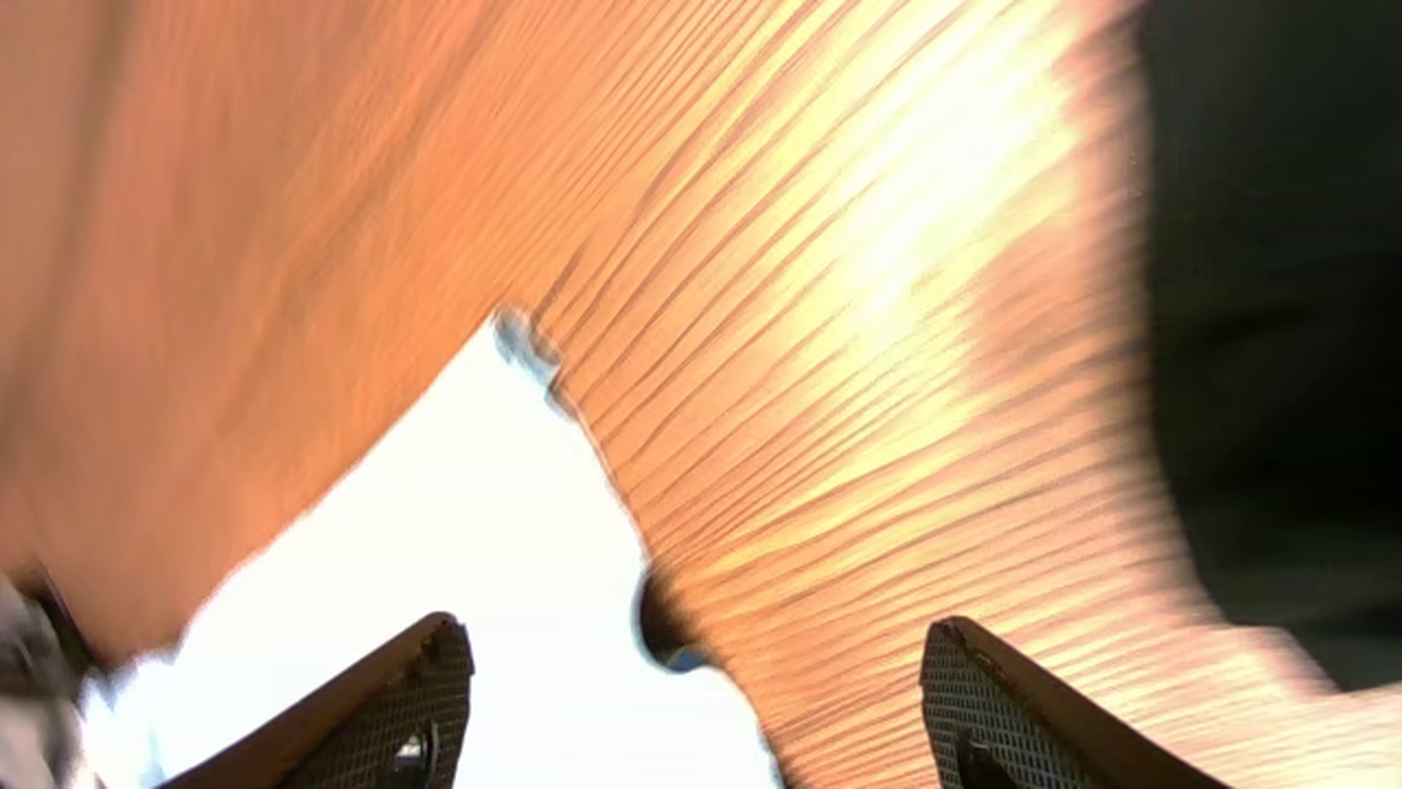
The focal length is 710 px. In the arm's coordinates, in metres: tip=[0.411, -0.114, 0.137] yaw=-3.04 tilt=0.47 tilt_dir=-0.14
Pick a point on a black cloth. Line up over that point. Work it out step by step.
Black cloth: at (1273, 73)
Where the gripper would land: (904, 373)
Offset right in the picture ≈ 0.074 m
Offset up in the picture ≈ 0.082 m
Picture right, in the arm's axes = (cos(yaw), sin(yaw)) = (cos(-3.04), sin(-3.04)) = (-0.995, -0.101)
Picture up, in the arm's axes = (-sin(yaw), cos(yaw)) = (0.101, -0.995)
Move = offset right · picture right + offset up · picture up = 0.074 · (-0.995, -0.101) + 0.082 · (0.101, -0.995) = (-0.065, -0.089) m
New position = tip + move = (0.411, -0.114) + (-0.065, -0.089) = (0.346, -0.203) m
Distance to move = √((-0.065)² + (-0.089)²) = 0.110 m
Lined up already (within 0.02 m)? 0.110 ≥ 0.02, so no
